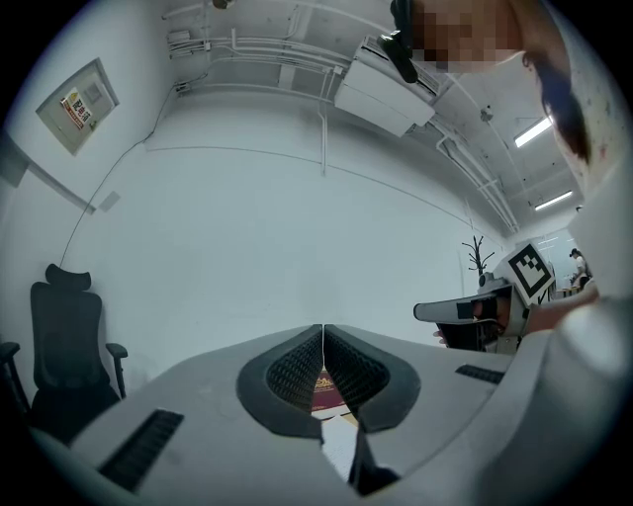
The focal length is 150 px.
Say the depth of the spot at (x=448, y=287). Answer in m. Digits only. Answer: 1.275
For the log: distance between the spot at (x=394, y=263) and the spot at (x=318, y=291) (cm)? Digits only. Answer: 64.5
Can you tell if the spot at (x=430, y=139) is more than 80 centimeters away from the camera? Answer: Yes.
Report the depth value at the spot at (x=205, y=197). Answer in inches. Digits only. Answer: 31.3
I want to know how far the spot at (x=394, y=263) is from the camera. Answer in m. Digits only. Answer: 1.100
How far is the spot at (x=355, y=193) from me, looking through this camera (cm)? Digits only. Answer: 115.1
